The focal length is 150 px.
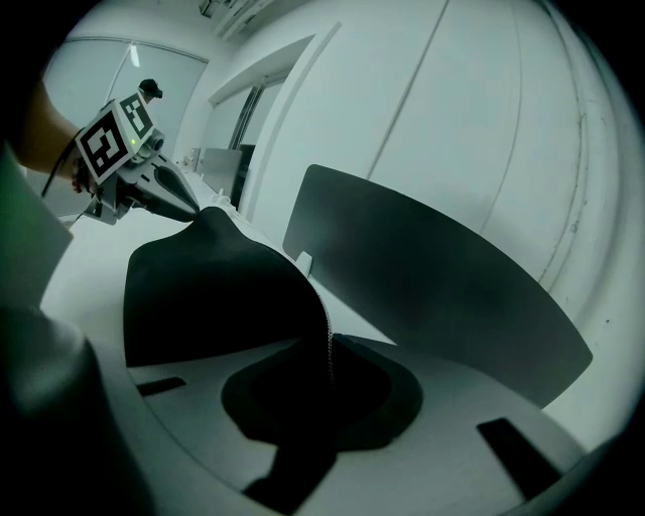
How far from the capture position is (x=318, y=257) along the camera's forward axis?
345 millimetres

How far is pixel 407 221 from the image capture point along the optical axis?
227 mm

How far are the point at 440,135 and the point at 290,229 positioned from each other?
44.9cm

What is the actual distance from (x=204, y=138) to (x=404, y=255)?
2.689 metres

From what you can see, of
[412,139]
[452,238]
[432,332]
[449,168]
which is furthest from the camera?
[412,139]

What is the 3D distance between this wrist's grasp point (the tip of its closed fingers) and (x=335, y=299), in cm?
23.9

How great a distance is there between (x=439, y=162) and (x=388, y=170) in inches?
5.03

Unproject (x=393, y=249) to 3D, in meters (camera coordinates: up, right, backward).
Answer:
(0.017, 0.115, -0.248)

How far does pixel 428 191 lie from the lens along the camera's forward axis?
30.0 centimetres

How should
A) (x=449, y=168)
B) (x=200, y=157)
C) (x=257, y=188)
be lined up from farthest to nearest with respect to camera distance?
(x=200, y=157)
(x=257, y=188)
(x=449, y=168)

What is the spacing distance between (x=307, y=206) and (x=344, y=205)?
9.5cm

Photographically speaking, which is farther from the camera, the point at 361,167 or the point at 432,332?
the point at 361,167

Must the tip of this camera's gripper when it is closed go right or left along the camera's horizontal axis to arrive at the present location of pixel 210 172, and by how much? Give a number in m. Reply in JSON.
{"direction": "left", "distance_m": 0.738}

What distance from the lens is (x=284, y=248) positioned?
1.336ft

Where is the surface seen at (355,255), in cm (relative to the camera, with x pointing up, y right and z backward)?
(0.8, 5.6, -29.2)

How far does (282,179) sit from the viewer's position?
0.535m

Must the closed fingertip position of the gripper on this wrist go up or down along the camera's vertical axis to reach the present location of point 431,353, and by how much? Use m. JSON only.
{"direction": "down", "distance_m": 0.125}

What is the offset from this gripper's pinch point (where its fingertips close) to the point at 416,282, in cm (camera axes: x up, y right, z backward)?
(1.4, 15.9, -12.7)

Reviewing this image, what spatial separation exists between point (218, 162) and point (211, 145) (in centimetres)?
121.5

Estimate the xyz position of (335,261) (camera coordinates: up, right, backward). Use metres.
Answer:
(-0.004, 0.019, -0.322)

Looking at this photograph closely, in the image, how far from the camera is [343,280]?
0.318 meters

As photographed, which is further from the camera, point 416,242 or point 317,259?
point 317,259

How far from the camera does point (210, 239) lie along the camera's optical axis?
17.6 cm

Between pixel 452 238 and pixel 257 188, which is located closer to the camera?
pixel 452 238

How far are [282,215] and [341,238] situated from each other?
1.131 feet

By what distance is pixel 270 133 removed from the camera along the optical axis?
51.1 centimetres

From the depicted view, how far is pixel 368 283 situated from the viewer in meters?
0.286
